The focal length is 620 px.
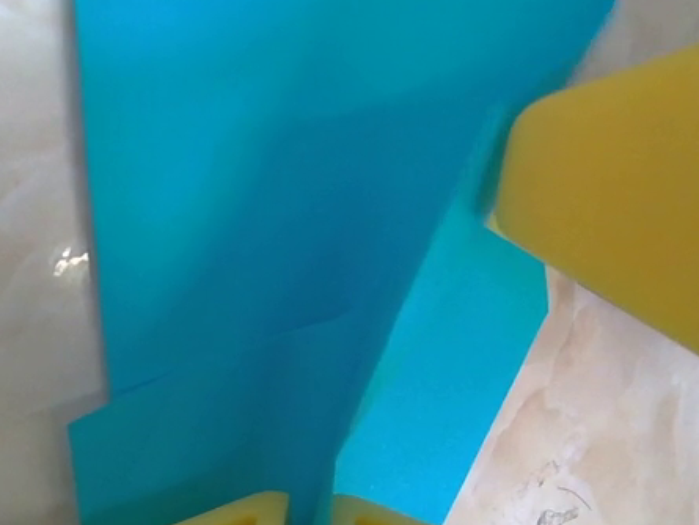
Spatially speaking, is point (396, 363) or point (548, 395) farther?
point (548, 395)

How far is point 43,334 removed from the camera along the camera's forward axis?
0.080 meters

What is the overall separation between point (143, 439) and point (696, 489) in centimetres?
15.6

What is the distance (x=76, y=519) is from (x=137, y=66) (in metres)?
0.064

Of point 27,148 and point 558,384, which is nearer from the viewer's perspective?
point 27,148

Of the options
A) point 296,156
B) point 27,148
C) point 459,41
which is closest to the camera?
point 27,148

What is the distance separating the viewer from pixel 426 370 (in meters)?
0.117

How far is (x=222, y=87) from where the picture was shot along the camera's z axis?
93 millimetres

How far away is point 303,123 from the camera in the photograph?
102 millimetres

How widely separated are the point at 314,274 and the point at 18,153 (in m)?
0.048

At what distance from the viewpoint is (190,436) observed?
0.090 m

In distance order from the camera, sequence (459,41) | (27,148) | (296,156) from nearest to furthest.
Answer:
(27,148) < (296,156) < (459,41)

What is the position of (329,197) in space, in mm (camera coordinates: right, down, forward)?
(-4, -11, 105)

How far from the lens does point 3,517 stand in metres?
0.077

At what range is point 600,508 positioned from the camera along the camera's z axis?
14.8 centimetres

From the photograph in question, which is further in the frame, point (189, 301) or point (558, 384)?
point (558, 384)

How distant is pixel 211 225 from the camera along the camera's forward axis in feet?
0.304

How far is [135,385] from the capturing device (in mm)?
86

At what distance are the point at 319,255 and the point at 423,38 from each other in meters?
0.046

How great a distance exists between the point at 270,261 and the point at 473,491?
65mm

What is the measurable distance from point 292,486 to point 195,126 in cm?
5.8

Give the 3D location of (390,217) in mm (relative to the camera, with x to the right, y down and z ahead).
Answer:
(7, -8, 111)

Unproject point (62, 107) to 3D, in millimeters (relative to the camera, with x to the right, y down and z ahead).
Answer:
(-39, -21, 81)
